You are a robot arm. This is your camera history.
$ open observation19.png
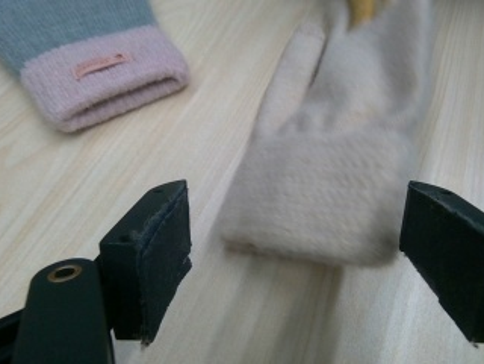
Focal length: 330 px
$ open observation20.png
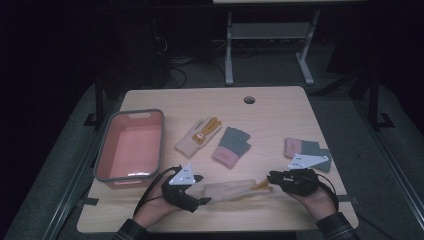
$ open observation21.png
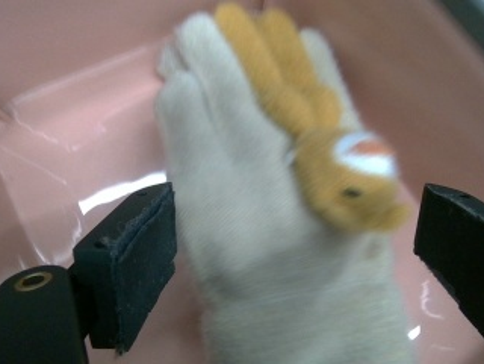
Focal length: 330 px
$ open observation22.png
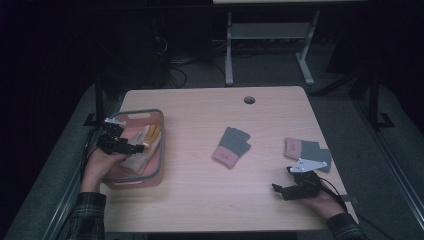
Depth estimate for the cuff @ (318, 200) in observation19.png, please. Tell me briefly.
I'd estimate 5.1 in.
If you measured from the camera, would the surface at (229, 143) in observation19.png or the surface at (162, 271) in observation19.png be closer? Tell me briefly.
the surface at (162, 271) in observation19.png
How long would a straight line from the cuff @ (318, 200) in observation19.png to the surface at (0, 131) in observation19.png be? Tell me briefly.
approx 6.8 in
